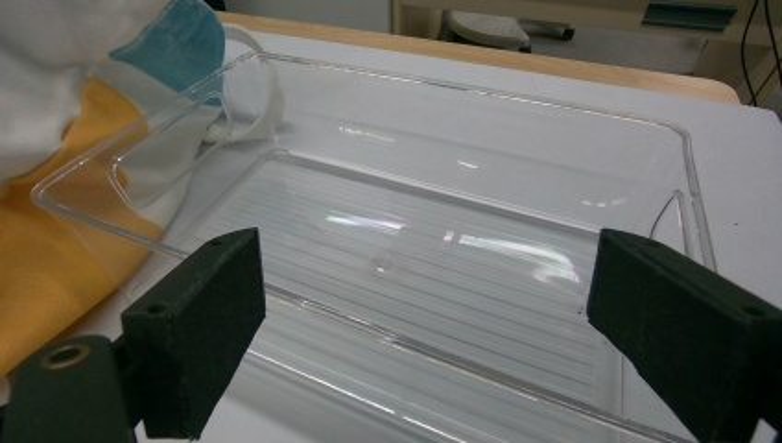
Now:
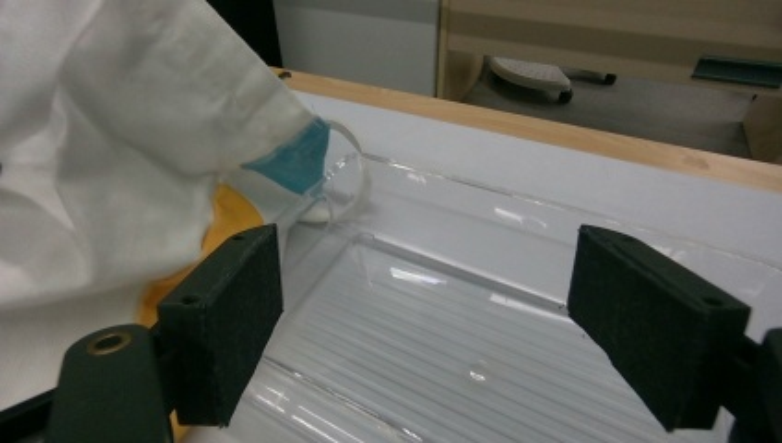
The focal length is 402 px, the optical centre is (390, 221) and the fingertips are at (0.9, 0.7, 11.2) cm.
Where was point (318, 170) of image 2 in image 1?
[208, 69]
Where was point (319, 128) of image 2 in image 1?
[191, 4]
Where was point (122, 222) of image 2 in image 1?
out of view
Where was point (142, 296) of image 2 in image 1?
[0, 196]
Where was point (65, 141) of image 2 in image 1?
out of view
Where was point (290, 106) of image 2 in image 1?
out of view
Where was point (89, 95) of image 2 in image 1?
out of view
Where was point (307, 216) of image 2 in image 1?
[210, 136]
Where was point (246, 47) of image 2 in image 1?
out of view
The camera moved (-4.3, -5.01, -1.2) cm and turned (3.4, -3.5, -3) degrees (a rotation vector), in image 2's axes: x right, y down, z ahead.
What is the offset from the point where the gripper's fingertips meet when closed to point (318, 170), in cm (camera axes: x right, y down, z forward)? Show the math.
Same point in image 1: (208, 69)
Lens distortion: small
With the camera's turn undone = (208, 69) rotated by (-3.4, 3.5, 3) degrees = (247, 91)
Shift in y = 91 - 170 = -79 px
Pixels from centre = 91 - 221 = -130 px
Depth = (focal length · move down - pixels from centre · move ahead) / shift = (402 · (-5.01) - (-130) · (-1.2)) / (-79) = (-2014.02 - 156) / (-79) = -2170.02 / (-79) = 27.5 cm
Right of the camera = (x - centre x) · depth / focal length = (318 - 390) · 27.5 / 402 = -4.9 cm
Down from the camera = (y - centre y) · depth / focal length = (170 - 221) · 27.5 / 402 = -3.5 cm
Offset = (right, down, depth) - fingertips = (-4.9, -3.5, 27.5) - (0.9, 0.7, 11.2) = (-5.8, -4.2, 16.3) cm
Between the fingers? no
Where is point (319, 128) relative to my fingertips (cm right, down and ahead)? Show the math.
Same point in image 1: (191, 4)
Lens distortion: small
With the camera's turn undone = (191, 4) rotated by (-3.4, 3.5, 3) degrees = (236, 30)
Shift in y = 30 - 128 = -98 px
Pixels from centre = 30 - 221 = -191 px
Depth = (focal length · move down - pixels from centre · move ahead) / shift = (402 · (-5.01) - (-191) · (-1.2)) / (-98) = (-2014.02 - 229.2) / (-98) = -2243.22 / (-98) = 22.9 cm
Right of the camera = (x - centre x) · depth / focal length = (319 - 390) · 22.9 / 402 = -4.0 cm
Down from the camera = (y - centre y) · depth / focal length = (128 - 221) · 22.9 / 402 = -5.3 cm
Offset = (right, down, depth) - fingertips = (-4.0, -5.3, 22.9) - (0.9, 0.7, 11.2) = (-4.9, -6.0, 11.7) cm
Between the fingers? no
